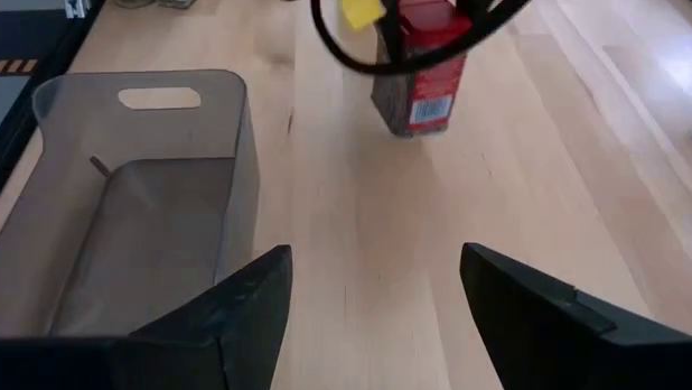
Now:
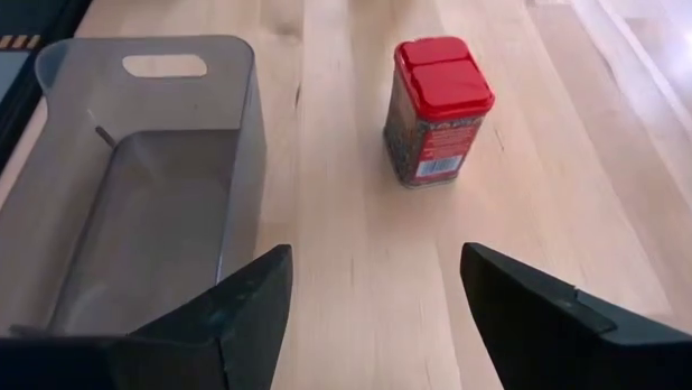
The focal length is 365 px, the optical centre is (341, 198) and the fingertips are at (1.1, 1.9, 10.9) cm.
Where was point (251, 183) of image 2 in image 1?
[246, 205]
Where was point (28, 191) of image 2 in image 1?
[24, 220]
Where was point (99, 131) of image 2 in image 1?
[93, 161]
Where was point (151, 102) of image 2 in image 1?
[146, 133]
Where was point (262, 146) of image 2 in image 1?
[256, 172]
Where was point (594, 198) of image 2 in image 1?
[579, 220]
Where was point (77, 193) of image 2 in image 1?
[72, 221]
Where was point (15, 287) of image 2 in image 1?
[11, 305]
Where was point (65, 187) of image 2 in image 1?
[60, 216]
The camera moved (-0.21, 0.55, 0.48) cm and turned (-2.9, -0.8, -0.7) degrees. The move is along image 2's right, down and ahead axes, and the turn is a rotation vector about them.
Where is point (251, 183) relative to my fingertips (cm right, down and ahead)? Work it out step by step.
Match in image 1: (246, 205)
Lens distortion: small
Without the rotation = (246, 205) rotated by (2.9, 0.8, 0.7) degrees = (251, 185)
Shift in y = 185 - 183 = 2 px, too small to triangulate
Depth ≈ 23.0 cm
Right of the camera = (x - centre x) × depth / focal length = (251 - 341) × 23.0 / 365 = -5.7 cm
Down from the camera = (y - centre y) × depth / focal length = (183 - 198) × 23.0 / 365 = -0.9 cm
From the fingertips = (right, down, depth) - fingertips = (-5.7, -0.9, 23.0) - (1.1, 1.9, 10.9) = (-6.8, -2.8, 12.1) cm
If I closed now, would that point be between the fingertips? no
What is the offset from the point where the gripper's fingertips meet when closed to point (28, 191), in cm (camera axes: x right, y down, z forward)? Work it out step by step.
Match in image 1: (24, 220)
Lens distortion: small
Without the rotation = (24, 220) rotated by (2.9, 0.8, 0.7) degrees = (33, 198)
Shift in y = 198 - 191 = 7 px, too small to triangulate
Depth ≈ 21.1 cm
Right of the camera ≈ -18.3 cm
Down from the camera ≈ -0.4 cm
From the fingertips = (right, down, depth) - fingertips = (-18.3, -0.4, 21.1) - (1.1, 1.9, 10.9) = (-19.4, -2.3, 10.2) cm
If I closed now, would that point be between the fingertips? no
